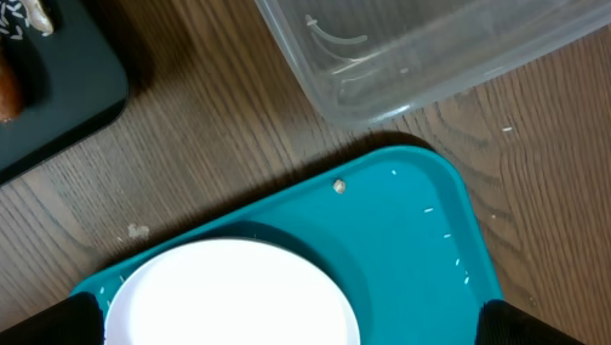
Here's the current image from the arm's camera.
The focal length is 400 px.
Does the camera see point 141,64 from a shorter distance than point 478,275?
yes
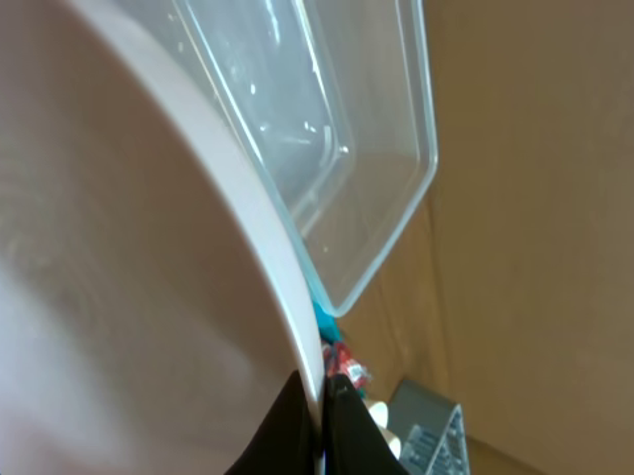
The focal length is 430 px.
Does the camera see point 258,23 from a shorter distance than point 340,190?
yes
